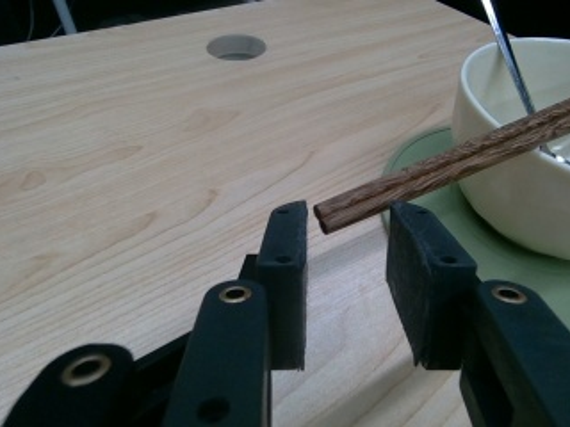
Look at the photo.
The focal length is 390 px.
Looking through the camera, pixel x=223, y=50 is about 327 millimetres away.
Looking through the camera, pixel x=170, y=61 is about 312 millimetres away.
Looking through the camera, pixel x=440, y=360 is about 77 millimetres away.
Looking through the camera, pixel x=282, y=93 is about 283 millimetres away.
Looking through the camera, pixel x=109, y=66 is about 304 millimetres away.
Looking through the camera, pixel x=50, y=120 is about 256 millimetres away.
